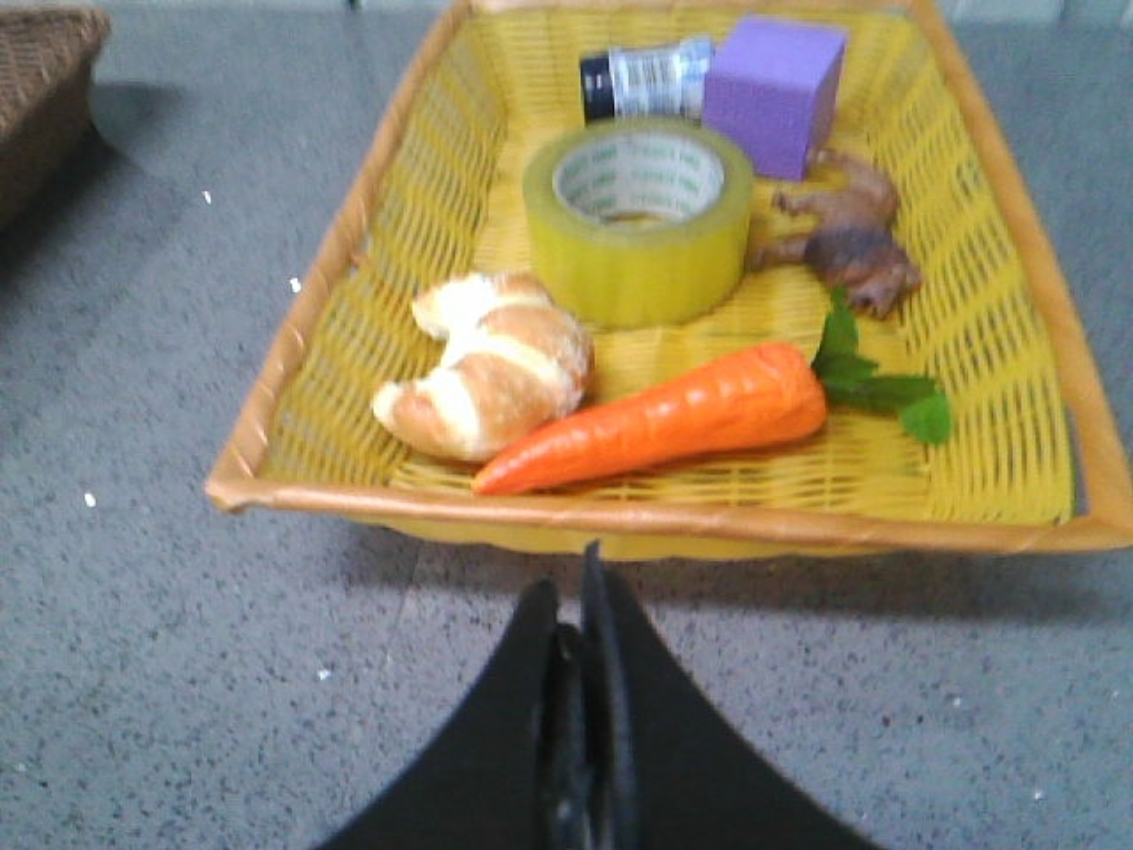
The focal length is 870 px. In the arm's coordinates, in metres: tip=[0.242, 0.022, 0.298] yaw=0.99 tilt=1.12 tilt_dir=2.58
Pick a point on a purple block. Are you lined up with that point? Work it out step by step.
Purple block: at (772, 75)
Where the gripper would land if lowered straight down: below the picture
Gap right in the picture ≈ 0.099 m
Gap up in the picture ≈ 0.372 m
Picture right, in the arm's axes = (cos(yaw), sin(yaw)) = (cos(0.99), sin(0.99)) = (0.549, 0.836)
Picture up, in the arm's axes = (-sin(yaw), cos(yaw)) = (-0.836, 0.549)
Move = gap right × picture right + gap up × picture up = 0.099 × (0.549, 0.836) + 0.372 × (-0.836, 0.549) = (-0.257, 0.287) m
Target = tip + move = (0.242, 0.022) + (-0.257, 0.287) = (-0.015, 0.309) m
Distance to move = √((-0.257)² + 0.287²) = 0.385 m
Lined up (within 0.02 m)? 0.385 ≥ 0.02, so no
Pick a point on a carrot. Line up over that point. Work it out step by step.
Carrot: at (756, 397)
Where the gripper would land if lowered straight down: below the picture
Gap right in the picture ≈ 0.062 m
Gap up in the picture ≈ 0.171 m
Picture right, in the arm's axes = (cos(yaw), sin(yaw)) = (cos(0.99), sin(0.99)) = (0.549, 0.836)
Picture up, in the arm's axes = (-sin(yaw), cos(yaw)) = (-0.836, 0.549)
Move = gap right × picture right + gap up × picture up = 0.062 × (0.549, 0.836) + 0.171 × (-0.836, 0.549) = (-0.109, 0.146) m
Target = tip + move = (0.242, 0.022) + (-0.109, 0.146) = (0.133, 0.168) m
Distance to move = √((-0.109)² + 0.146²) = 0.182 m
Lined up before moving (within 0.02 m)? 0.182 ≥ 0.02, so no
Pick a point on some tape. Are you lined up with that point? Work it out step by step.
Tape: at (639, 202)
Where the gripper would land if lowered straight down: below the picture
Gap right in the picture ≈ 0.029 m
Gap up in the picture ≈ 0.341 m
Picture right, in the arm's axes = (cos(yaw), sin(yaw)) = (cos(0.99), sin(0.99)) = (0.549, 0.836)
Picture up, in the arm's axes = (-sin(yaw), cos(yaw)) = (-0.836, 0.549)
Move = gap right × picture right + gap up × picture up = 0.029 × (0.549, 0.836) + 0.341 × (-0.836, 0.549) = (-0.269, 0.211) m
Target = tip + move = (0.242, 0.022) + (-0.269, 0.211) = (-0.027, 0.233) m
Distance to move = √((-0.269)² + 0.211²) = 0.342 m
Lined up (within 0.02 m)? 0.342 ≥ 0.02, so no
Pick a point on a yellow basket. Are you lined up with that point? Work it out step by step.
Yellow basket: at (1029, 477)
Where the gripper would land if lowered straight down: below the picture
Gap right in the picture ≈ 0.145 m
Gap up in the picture ≈ 0.127 m
Picture right, in the arm's axes = (cos(yaw), sin(yaw)) = (cos(0.99), sin(0.99)) = (0.549, 0.836)
Picture up, in the arm's axes = (-sin(yaw), cos(yaw)) = (-0.836, 0.549)
Move = gap right × picture right + gap up × picture up = 0.145 × (0.549, 0.836) + 0.127 × (-0.836, 0.549) = (-0.027, 0.191) m
Target = tip + move = (0.242, 0.022) + (-0.027, 0.191) = (0.215, 0.213) m
Distance to move = √((-0.027)² + 0.191²) = 0.193 m
Lined up (within 0.02 m)? 0.193 ≥ 0.02, so no
